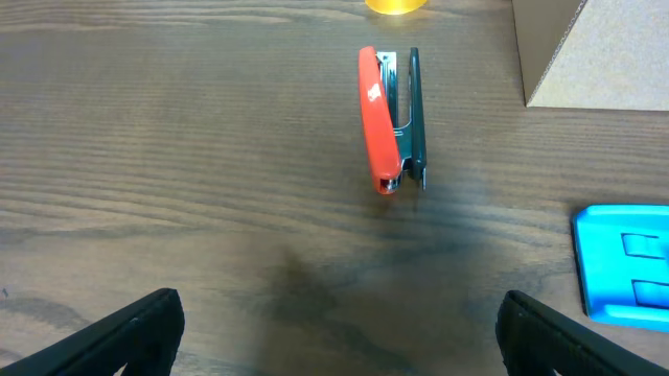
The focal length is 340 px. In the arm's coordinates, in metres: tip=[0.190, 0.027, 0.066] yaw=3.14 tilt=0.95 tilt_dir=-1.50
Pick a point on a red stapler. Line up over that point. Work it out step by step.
Red stapler: pixel (389, 120)
Spot straight below the gripper: (352, 334)
Gap right in the image: about 0.025 m
Gap up in the image: about 0.109 m
Image right, in the arm's axes = (cos(yaw), sin(yaw)) = (cos(3.14), sin(3.14)) = (-1.000, 0.002)
Image up, in the arm's axes = (-sin(yaw), cos(yaw)) = (-0.002, -1.000)
Move = gap right * image right + gap up * image up = 0.025 * (-1.000, 0.002) + 0.109 * (-0.002, -1.000) = (-0.025, -0.109) m
Target = tip + move = (0.190, 0.027) + (-0.025, -0.109) = (0.165, -0.082) m
Length of the move = sqrt((-0.025)^2 + (-0.109)^2) = 0.112 m
Already lined up (within 0.02 m)? 0.112 >= 0.02, so no
